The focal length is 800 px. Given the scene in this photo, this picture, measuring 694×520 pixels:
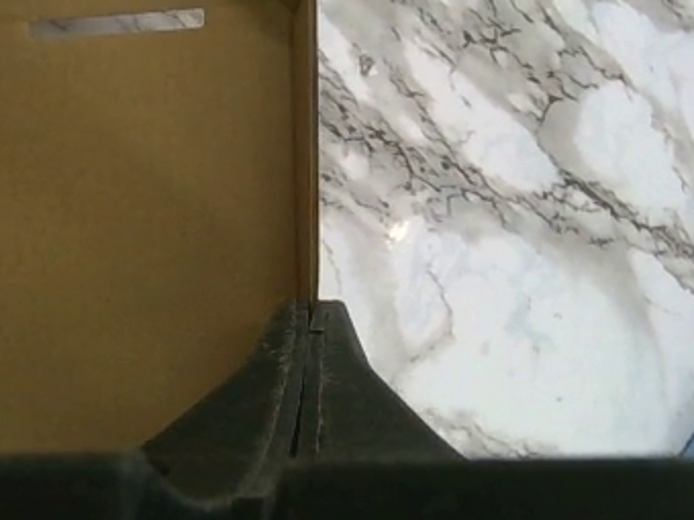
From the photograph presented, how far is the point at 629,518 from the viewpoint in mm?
33

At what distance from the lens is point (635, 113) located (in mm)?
307

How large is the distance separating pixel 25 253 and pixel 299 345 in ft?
0.28

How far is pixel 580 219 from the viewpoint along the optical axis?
29.0cm

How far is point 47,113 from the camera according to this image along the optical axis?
17.3 centimetres

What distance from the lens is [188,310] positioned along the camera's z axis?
0.17 meters

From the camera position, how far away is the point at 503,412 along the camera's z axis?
10.55 inches

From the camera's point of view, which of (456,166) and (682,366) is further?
(682,366)

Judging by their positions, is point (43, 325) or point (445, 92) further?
point (445, 92)

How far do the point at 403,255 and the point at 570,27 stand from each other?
0.11 m

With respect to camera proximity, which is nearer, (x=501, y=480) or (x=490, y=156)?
(x=501, y=480)

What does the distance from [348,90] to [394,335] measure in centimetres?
7.5

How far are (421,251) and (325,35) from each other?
0.07 m

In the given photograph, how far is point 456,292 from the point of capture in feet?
0.85

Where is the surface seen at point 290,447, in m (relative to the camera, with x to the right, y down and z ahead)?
(-0.006, 0.019, 0.085)

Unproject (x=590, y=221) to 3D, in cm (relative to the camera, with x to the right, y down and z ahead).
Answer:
(8.9, -1.4, 29.2)

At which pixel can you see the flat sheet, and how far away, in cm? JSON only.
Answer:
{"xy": [96, 233], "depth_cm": 17.2}

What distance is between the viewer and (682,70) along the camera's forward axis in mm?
323
